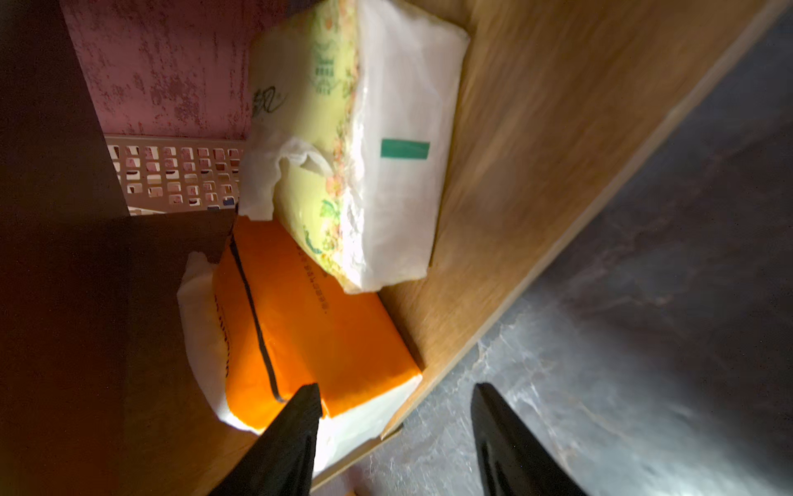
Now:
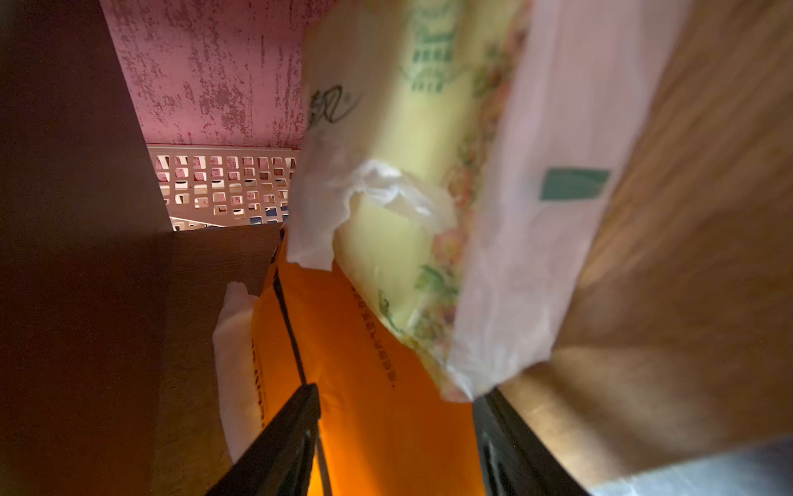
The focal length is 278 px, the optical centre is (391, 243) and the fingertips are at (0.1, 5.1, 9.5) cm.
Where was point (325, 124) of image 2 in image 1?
[264, 114]
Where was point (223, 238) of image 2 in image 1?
[180, 222]
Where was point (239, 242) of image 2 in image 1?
[196, 226]
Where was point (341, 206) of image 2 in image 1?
[274, 169]
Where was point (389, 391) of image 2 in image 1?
[322, 315]
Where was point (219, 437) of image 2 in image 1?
[185, 383]
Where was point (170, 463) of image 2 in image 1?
[140, 407]
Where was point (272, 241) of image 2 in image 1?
[230, 225]
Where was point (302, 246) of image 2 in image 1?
[249, 202]
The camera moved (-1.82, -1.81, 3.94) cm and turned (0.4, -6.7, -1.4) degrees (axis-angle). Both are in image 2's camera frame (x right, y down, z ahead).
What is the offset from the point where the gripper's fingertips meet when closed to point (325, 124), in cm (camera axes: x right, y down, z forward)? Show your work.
In image 1: (264, 114)
Lens distortion: small
Without the rotation = (264, 114) rotated by (-0.4, 6.7, 1.4) degrees = (305, 119)
Parallax in x = 305 - 325 = -20 px
Pixels from centre = 305 - 391 = -86 px
Depth = (focal length * move right - pixels from centre * move ahead) / parallax = (278 * (-1.82) - (-86) * 3.94) / (-20) = (-505.96 - (-338.84)) / (-20) = -167.12 / (-20) = 8.4 cm
Right of the camera: about -2.0 cm
Down from the camera: about -3.3 cm
From the fingertips = (right, down, depth) - fingertips = (-2.0, -3.3, 8.4) - (0.1, 5.1, 9.5) = (-2.1, -8.4, -1.1) cm
Between the fingers? no
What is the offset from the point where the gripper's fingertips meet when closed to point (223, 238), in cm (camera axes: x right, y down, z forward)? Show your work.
In image 1: (180, 222)
Lens distortion: small, but non-square pixels can throw off triangulation
Estimated depth: about 26.8 cm
Right of the camera = (x - centre x) * depth / focal length = (223 - 391) * 26.8 / 278 = -16.2 cm
Down from the camera = (y - centre y) * depth / focal length = (238 - 243) * 26.8 / 278 = -0.5 cm
From the fingertips = (right, down, depth) - fingertips = (-16.2, -0.5, 26.8) - (0.1, 5.1, 9.5) = (-16.3, -5.6, 17.3) cm
Between the fingers? no
